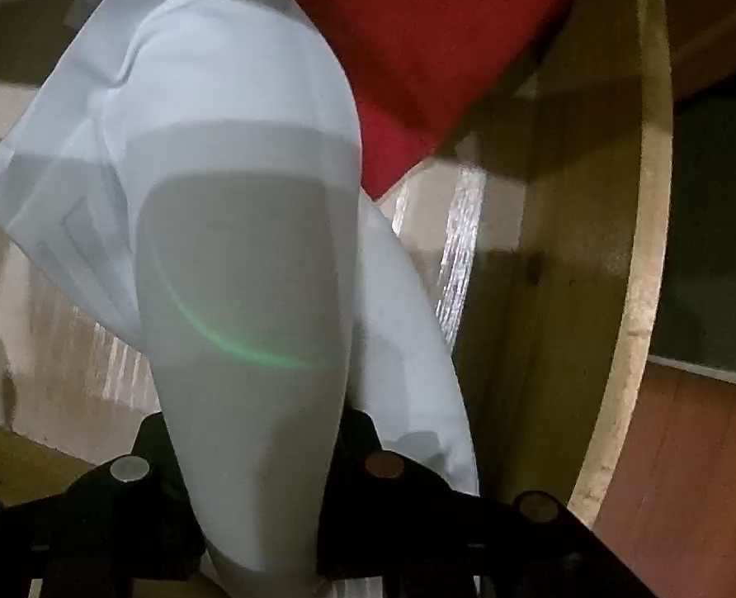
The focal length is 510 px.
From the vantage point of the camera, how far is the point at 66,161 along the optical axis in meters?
0.091

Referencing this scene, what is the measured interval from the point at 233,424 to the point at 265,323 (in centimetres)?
1.8

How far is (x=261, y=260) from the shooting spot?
8.0 cm

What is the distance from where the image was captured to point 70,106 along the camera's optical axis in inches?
3.35

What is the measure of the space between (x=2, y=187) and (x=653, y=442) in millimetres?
660

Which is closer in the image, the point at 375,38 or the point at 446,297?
the point at 375,38

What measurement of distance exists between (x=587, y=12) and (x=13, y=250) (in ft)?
0.717

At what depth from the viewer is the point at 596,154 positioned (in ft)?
0.428

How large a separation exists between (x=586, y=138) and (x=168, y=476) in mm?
140

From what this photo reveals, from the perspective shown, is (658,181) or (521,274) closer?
(658,181)

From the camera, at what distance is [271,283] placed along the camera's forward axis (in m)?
0.080

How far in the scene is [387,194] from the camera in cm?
16.8

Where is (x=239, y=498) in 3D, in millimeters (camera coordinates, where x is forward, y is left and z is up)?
(80, 20, -34)

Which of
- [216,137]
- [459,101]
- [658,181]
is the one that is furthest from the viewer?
[459,101]

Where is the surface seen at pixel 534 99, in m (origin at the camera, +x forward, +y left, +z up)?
(0.173, -0.065, 0.071)

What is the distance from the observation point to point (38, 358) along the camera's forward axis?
158 millimetres

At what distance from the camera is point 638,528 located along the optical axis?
0.558 meters

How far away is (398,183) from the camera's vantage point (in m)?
0.168

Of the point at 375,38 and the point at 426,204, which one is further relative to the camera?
the point at 426,204

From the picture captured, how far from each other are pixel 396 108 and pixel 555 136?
0.058 meters

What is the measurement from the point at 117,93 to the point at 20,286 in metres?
0.116

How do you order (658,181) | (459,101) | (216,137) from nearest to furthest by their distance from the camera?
(216,137) → (658,181) → (459,101)

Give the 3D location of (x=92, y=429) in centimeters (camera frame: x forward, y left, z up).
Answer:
(16.2, 9.8, -5.1)
